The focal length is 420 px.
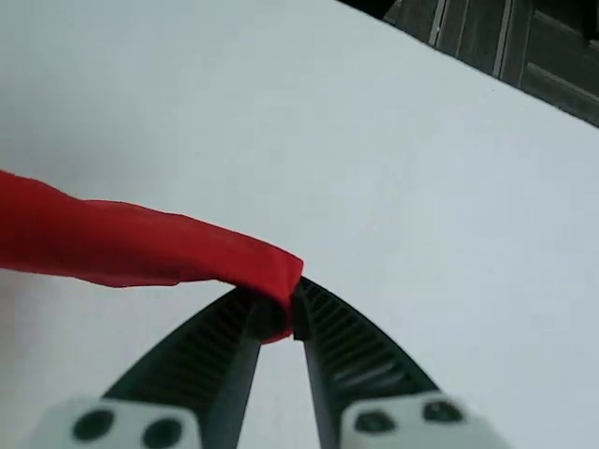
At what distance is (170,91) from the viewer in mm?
301

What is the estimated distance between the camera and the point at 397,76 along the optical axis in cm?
35.5

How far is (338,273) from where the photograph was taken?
30.2 cm

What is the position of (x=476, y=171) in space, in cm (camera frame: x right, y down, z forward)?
(14.0, -4.4, 35.3)

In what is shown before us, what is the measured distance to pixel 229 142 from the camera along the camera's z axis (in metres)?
0.304

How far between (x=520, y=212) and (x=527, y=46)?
1.208 m

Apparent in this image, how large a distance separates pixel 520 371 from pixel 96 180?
333 millimetres

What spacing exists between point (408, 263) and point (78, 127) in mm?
249

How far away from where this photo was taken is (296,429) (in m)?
0.271

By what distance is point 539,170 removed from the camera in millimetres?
370

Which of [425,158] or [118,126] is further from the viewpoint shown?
[425,158]

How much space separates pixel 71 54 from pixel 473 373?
36.2 centimetres

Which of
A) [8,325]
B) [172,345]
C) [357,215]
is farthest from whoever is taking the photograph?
[357,215]

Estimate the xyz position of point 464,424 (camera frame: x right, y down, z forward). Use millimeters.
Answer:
(27, 35, 74)

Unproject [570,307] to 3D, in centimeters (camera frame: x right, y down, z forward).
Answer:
(21.3, 6.7, 34.5)

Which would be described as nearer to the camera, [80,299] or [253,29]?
[80,299]

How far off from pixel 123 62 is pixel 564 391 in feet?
1.342

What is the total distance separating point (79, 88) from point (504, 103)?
341mm

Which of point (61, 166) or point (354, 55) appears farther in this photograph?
point (354, 55)

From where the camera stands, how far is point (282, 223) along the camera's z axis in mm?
300

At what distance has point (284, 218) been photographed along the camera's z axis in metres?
0.301

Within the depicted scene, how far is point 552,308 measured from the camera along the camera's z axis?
0.341m

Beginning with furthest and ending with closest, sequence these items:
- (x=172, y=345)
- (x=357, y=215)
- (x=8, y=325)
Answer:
1. (x=357, y=215)
2. (x=8, y=325)
3. (x=172, y=345)
